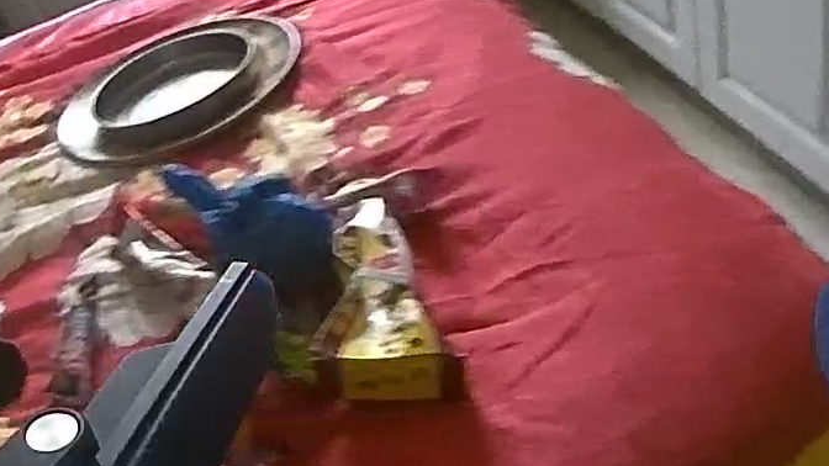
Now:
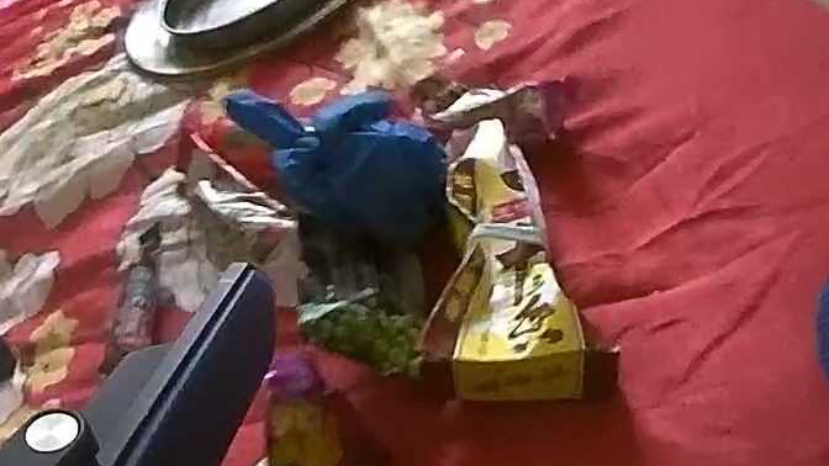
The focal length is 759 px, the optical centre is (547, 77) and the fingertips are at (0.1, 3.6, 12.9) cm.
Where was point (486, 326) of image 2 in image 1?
[365, 338]
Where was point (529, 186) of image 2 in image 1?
[401, 246]
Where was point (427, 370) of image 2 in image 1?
[320, 371]
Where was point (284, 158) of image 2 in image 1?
[209, 217]
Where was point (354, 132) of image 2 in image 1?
[264, 199]
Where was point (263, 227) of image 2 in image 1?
[188, 278]
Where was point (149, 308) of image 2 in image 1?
[89, 342]
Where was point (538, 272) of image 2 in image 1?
[406, 303]
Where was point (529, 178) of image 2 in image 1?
[401, 240]
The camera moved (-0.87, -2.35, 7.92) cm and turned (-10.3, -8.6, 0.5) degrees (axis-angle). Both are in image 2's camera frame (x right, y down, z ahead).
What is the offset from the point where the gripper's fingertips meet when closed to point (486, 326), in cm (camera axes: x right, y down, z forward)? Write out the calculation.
Same point in image 1: (365, 338)
Lens distortion: too large to triangulate
Estimated depth ~ 21.4 cm
Right of the camera ~ -1.8 cm
Down from the camera ~ 7.3 cm
From the fingertips = (right, down, depth) - fingertips = (-1.8, 7.3, 21.4) - (0.1, 3.6, 12.9) = (-1.9, 3.7, 8.5) cm
Would closing now pinch that exact spot? no
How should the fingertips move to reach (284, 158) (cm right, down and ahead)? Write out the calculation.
Same point in image 1: (209, 217)
Lens distortion: too large to triangulate
Estimated depth ~ 24.9 cm
Right of the camera ~ -9.1 cm
Down from the camera ~ 2.8 cm
From the fingertips = (right, down, depth) - fingertips = (-9.1, 2.8, 24.9) - (0.1, 3.6, 12.9) = (-9.2, -0.8, 12.0) cm
Would closing now pinch that exact spot? no
